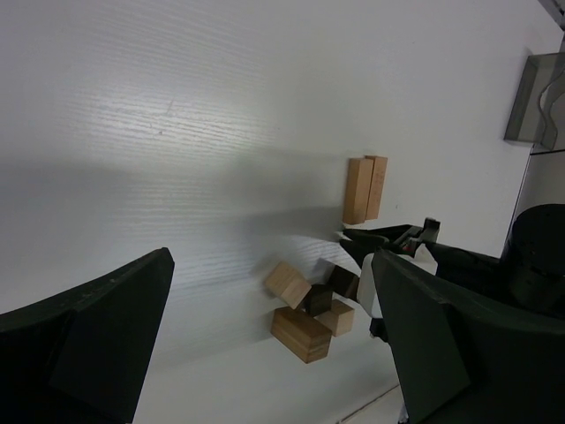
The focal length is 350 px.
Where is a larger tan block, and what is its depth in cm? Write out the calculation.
Location: (285, 282)
Opposite edges: (273, 272), (304, 296)
Span in pixels = √((304 - 273)² + (296 - 272)²) = 39 px
True span ≈ 4.0 cm
Depth = focal length × true span / span in pixels = 350 × 4.0 / 39 = 35.9 cm
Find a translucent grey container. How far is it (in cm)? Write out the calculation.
Location: (536, 121)
Opposite edges: (534, 56), (534, 142)
Span in pixels = 142 - 56 = 86 px
True span ≈ 15.9 cm
Depth = focal length × true span / span in pixels = 350 × 15.9 / 86 = 64.7 cm
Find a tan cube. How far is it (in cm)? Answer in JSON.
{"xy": [338, 318], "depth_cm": 40.0}
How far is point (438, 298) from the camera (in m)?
0.087
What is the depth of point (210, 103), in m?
0.267
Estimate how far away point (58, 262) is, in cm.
22.7
